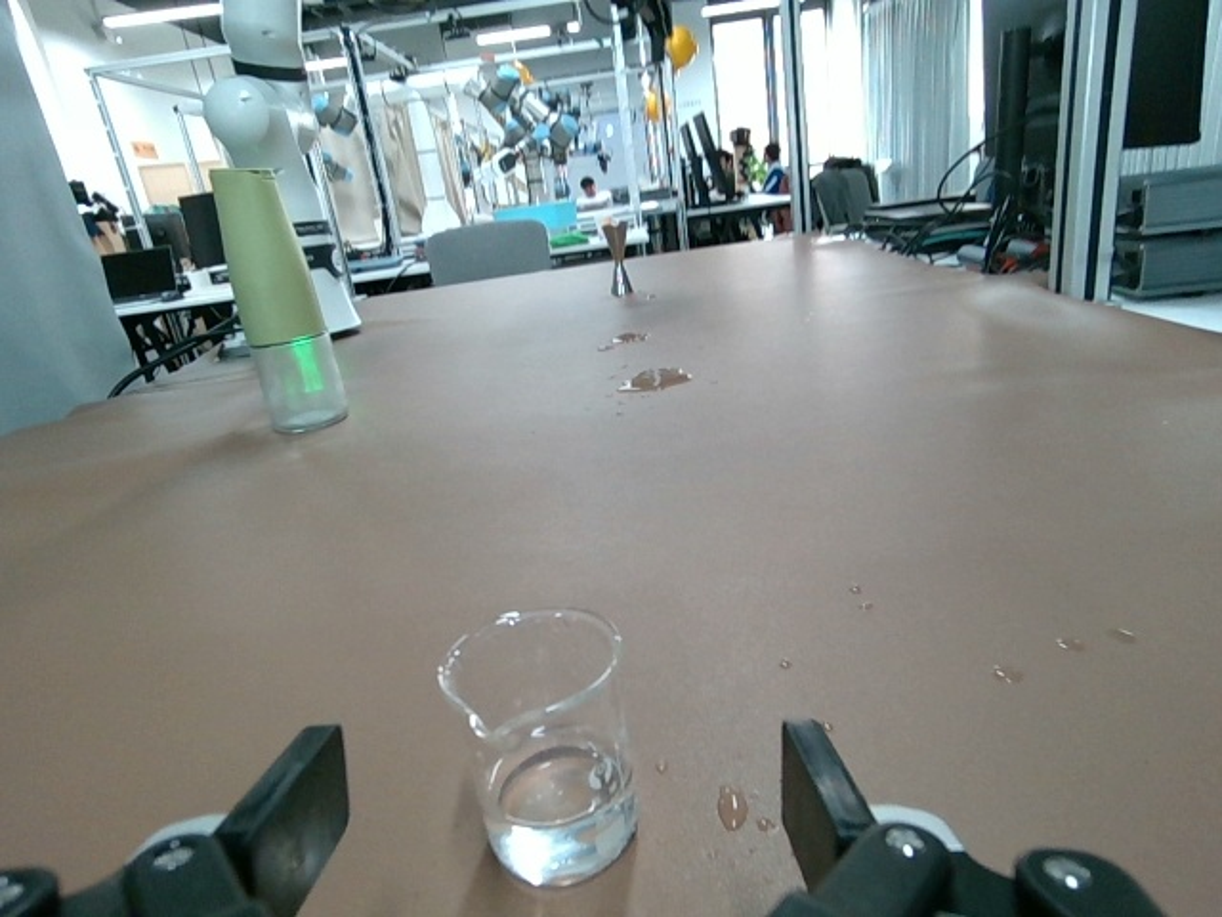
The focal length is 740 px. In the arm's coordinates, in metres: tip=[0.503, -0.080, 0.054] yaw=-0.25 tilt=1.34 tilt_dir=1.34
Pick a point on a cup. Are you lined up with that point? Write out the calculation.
Cup: at (545, 801)
Spot straight below the gripper: below the image
Error right in the image ≈ -0.015 m
Error up in the image ≈ 0.030 m
Image right, in the arm's axes = (cos(yaw), sin(yaw)) = (cos(-0.25), sin(-0.25)) = (0.969, -0.247)
Image up, in the arm's axes = (-sin(yaw), cos(yaw)) = (0.247, 0.969)
Move = error right × image right + error up × image up = -0.015 × (0.969, -0.247) + 0.030 × (0.247, 0.969) = (-0.007, 0.033) m
Goal = tip + move = (0.503, -0.080) + (-0.007, 0.033) = (0.496, -0.047) m
Length of the move = √((-0.007)² + 0.033²) = 0.034 m
Lined up (within 0.02 m)? 0.034 ≥ 0.02, so no
